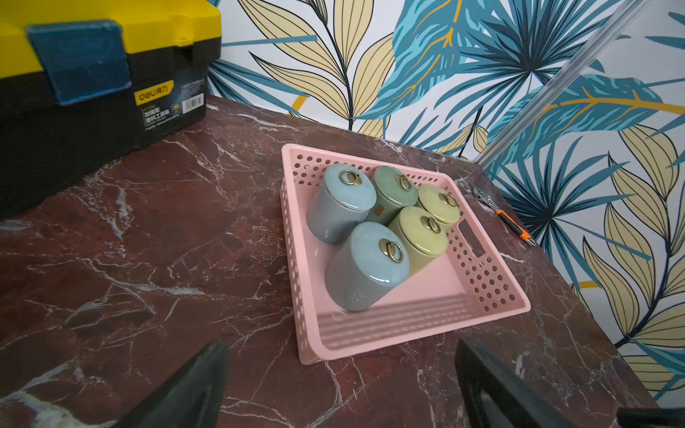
How far do I need to slide sideways to line up with the pink basket at pixel (x=408, y=335)? Measure in centimetres. Tell me briefly.

Just about 6.6cm to the right.

Determine the lateral and vertical displacement of the end effector required to align it with the yellow toolbox at pixel (x=92, y=74) in the gripper's own frame. Measure in centimetres. Answer in a sentence.

Adjust 22.5cm to the left and 9.5cm up.

Approach-axis distance from fingertips to the pink basket at pixel (x=408, y=335), please. Measure in centimetres. Tell me briefly.

About 9.9cm along the axis.

